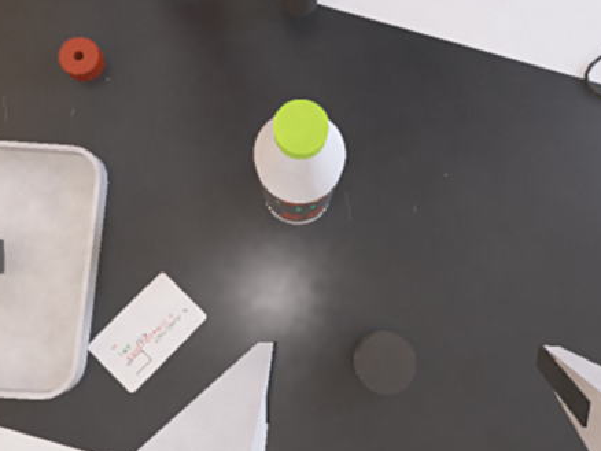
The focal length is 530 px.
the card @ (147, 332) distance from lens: 18 inches.
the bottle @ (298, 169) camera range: 12 inches.
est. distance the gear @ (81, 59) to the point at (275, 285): 10 inches.
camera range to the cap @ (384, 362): 17 inches.
